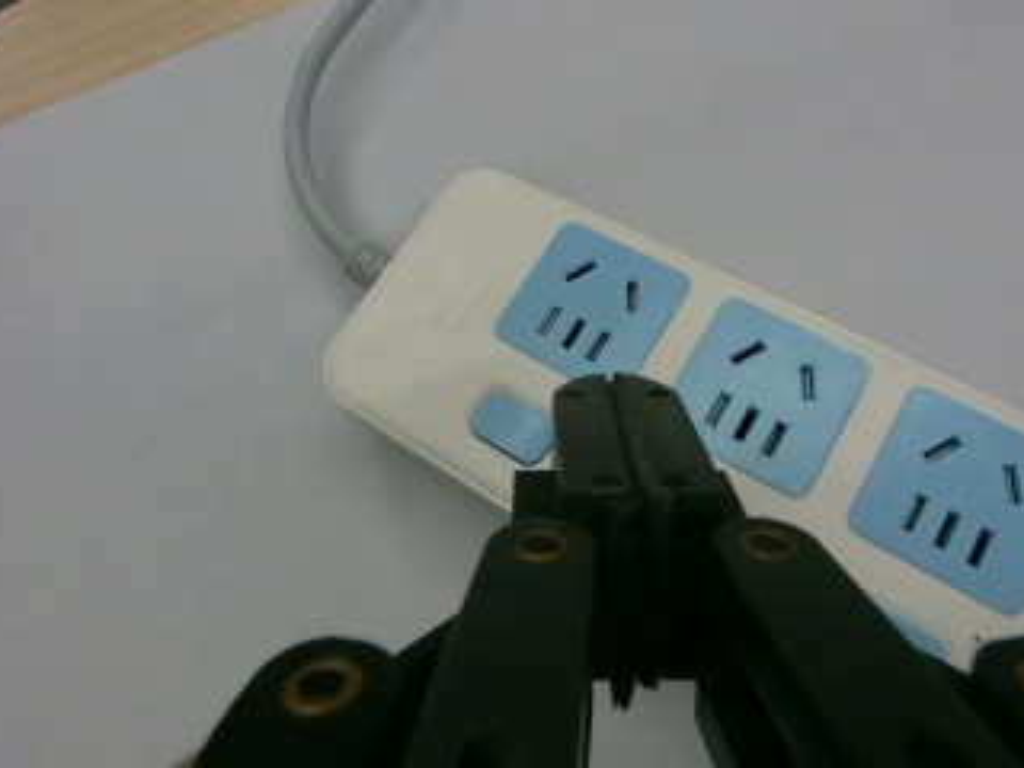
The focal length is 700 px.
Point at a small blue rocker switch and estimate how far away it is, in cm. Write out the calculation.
Position in the image: (513, 427)
Endpoints: (497, 450), (527, 405)
Apparent size = √((527 − 497)² + (450 − 405)²) = 54 px
Physical size ≈ 1.2 cm
Depth = focal length × physical size / apparent size = 700 × 1.2 / 54 = 15.6 cm
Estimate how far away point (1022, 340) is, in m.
0.172
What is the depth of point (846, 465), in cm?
13.8
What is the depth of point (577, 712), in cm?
5.1
